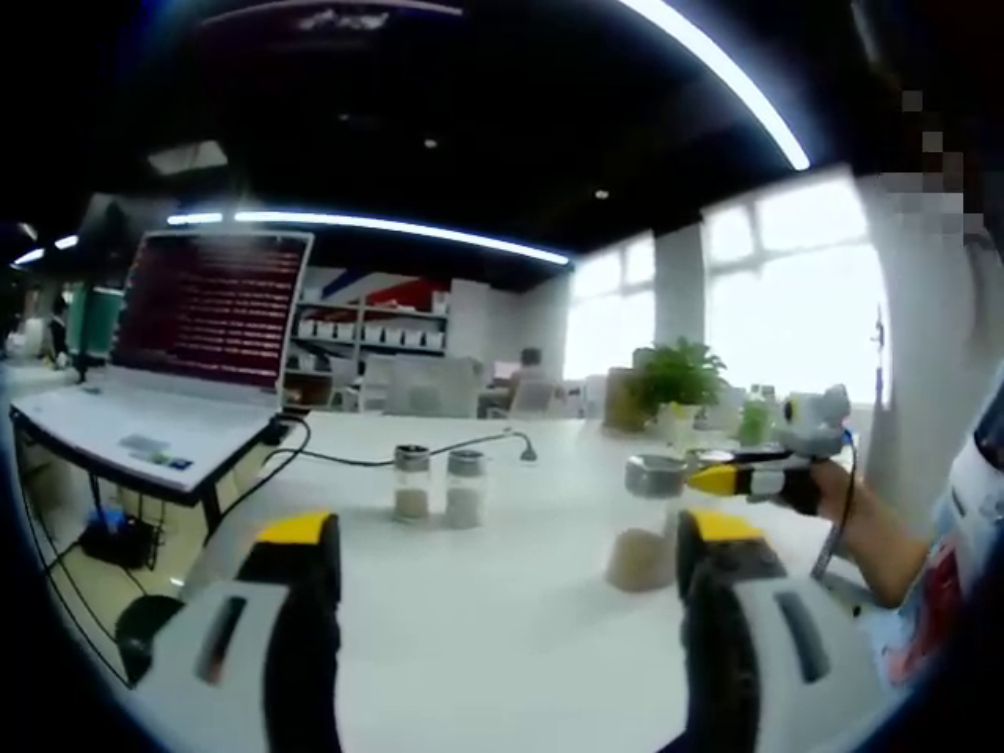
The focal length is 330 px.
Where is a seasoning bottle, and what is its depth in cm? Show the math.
Location: (465, 466)
Edge pixels: (448, 488), (486, 490)
Span in the image = sqrt((486 - 448)**2 + (490 - 488)**2) = 38 px
Physical span ~ 4.5 cm
Distance from the camera = focal length * physical span / span in the image = 330 * 4.5 / 38 = 39.1 cm
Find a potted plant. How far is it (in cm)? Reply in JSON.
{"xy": [678, 380], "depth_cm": 101.9}
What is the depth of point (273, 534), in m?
0.07
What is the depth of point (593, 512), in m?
0.44
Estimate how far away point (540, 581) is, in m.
0.26
